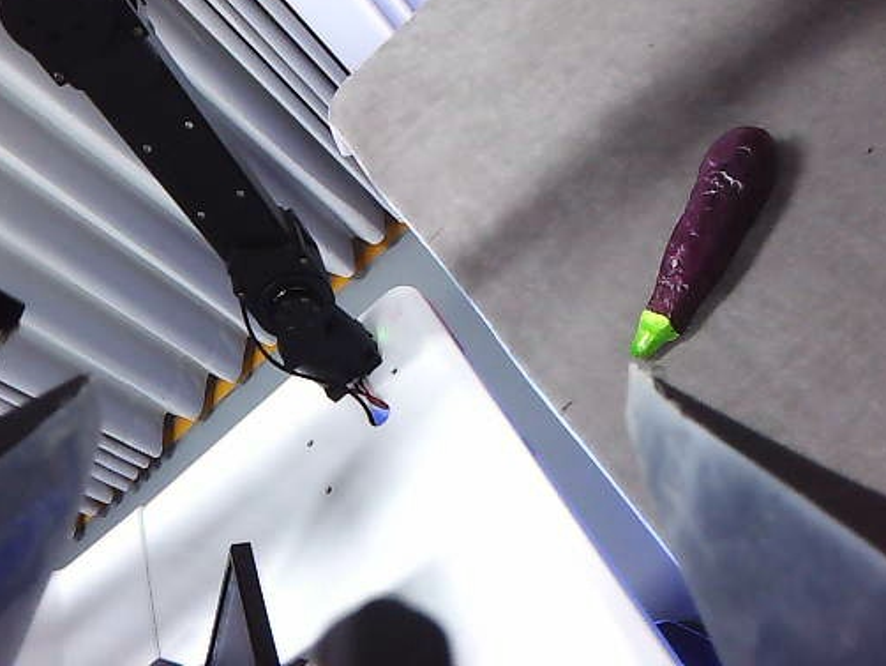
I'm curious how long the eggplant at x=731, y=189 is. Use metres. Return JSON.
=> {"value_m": 0.164}
